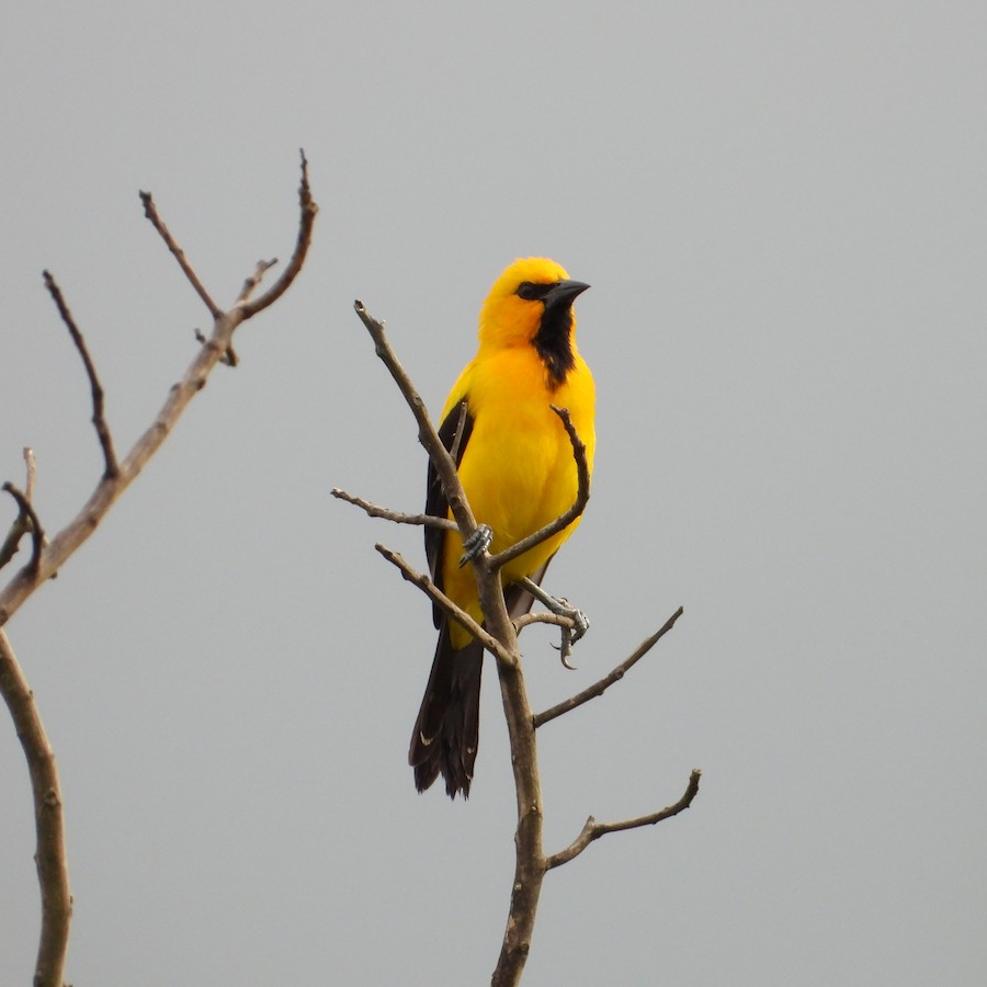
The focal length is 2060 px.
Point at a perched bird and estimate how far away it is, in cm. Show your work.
Location: (501, 486)
Opposite edges: (422, 790), (552, 261)
Apparent size = √((552 - 422)² + (790 - 261)²) = 545 px
Physical size ≈ 19.0 cm
Depth = focal length · physical size / apparent size = 2060 · 19.0 / 545 = 71.8 cm
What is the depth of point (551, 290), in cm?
74.8
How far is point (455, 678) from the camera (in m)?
0.72
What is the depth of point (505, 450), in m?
0.70
